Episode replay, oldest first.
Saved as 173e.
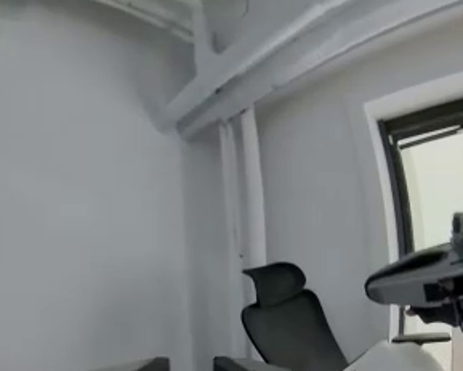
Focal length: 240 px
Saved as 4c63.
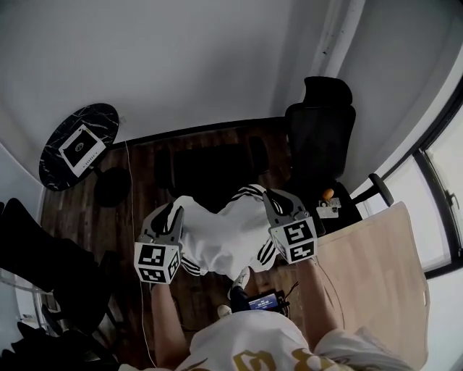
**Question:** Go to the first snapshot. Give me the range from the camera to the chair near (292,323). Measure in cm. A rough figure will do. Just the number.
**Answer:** 89

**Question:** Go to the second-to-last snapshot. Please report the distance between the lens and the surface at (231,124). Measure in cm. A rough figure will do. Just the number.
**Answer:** 168

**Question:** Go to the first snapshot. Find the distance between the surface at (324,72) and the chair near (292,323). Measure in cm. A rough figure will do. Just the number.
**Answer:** 138

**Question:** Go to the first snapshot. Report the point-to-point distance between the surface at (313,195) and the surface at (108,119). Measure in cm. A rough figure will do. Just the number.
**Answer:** 135

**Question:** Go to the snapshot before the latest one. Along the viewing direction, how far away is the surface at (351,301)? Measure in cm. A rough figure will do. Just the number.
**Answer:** 112

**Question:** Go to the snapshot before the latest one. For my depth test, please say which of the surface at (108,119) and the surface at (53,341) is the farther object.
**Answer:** surface at (108,119)

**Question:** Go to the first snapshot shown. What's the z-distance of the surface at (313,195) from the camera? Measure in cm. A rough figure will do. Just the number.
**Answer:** 139

